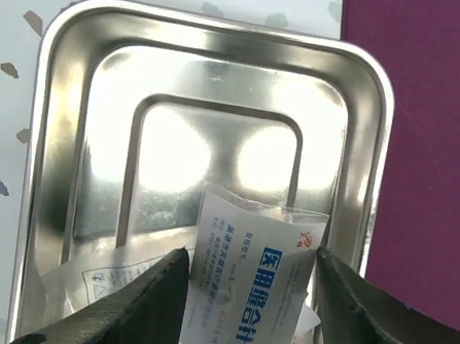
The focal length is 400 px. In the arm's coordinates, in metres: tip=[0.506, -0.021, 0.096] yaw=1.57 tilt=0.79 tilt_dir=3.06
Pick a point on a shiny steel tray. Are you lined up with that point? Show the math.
Shiny steel tray: pixel (160, 102)
Going straight down, the gripper lands at: (253, 253)
Error right in the image ≈ -0.048 m
Error up in the image ≈ 0.067 m
Image right, in the arm's axes = (cos(yaw), sin(yaw)) = (cos(1.57), sin(1.57)) = (0.001, 1.000)
Image up, in the arm's axes = (-sin(yaw), cos(yaw)) = (-1.000, 0.001)
Move = error right * image right + error up * image up = -0.048 * (0.001, 1.000) + 0.067 * (-1.000, 0.001) = (-0.067, -0.048) m
Goal = tip + move = (0.506, -0.021) + (-0.067, -0.048) = (0.439, -0.069) m
Distance to move = sqrt((-0.067)^2 + (-0.048)^2) = 0.082 m
Lined up (within 0.02 m)? 0.082 >= 0.02, so no
